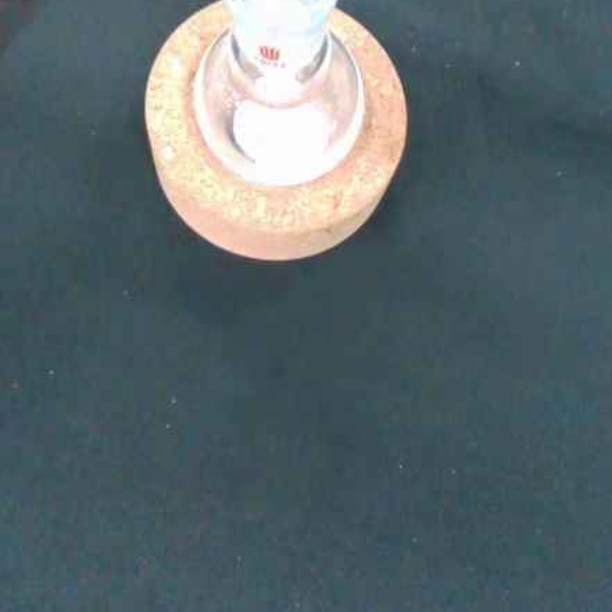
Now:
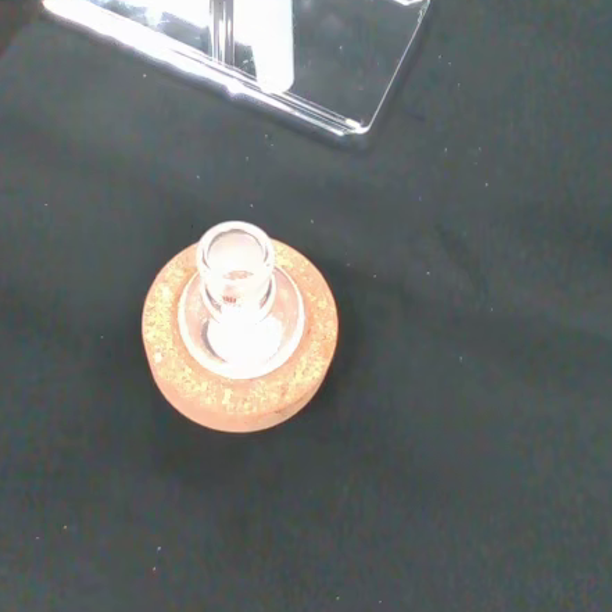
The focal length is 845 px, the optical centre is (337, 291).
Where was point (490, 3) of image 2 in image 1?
out of view
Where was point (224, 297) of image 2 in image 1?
[261, 50]
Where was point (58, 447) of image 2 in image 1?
[39, 272]
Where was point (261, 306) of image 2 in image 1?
[310, 75]
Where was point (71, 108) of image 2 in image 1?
out of view
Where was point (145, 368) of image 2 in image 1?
[149, 175]
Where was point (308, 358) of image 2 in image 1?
[368, 161]
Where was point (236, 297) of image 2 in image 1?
[280, 50]
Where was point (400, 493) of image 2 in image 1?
[479, 340]
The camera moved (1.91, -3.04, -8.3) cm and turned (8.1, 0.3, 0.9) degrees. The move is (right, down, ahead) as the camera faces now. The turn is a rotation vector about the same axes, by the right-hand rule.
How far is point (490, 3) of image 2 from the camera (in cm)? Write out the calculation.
In image 1: out of view, so can't triangulate
Depth ≈ 46.3 cm
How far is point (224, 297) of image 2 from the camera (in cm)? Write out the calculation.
In image 1: (261, 50)
Lens distortion: small
Without the rotation = (261, 50) rotated by (-8.1, -0.3, -0.9) degrees = (256, 176)
Shift in y = 176 − 297 = -121 px
Pixels from centre = 176 − 291 = -115 px
Depth = (focal length × move down − pixels from centre × move ahead) / shift = (845 × (-3.04) − (-115) × (-8.3)) / (-121) = (-2568.8 − 954.5) / (-121) = -3523.3 / (-121) = 29.1 cm
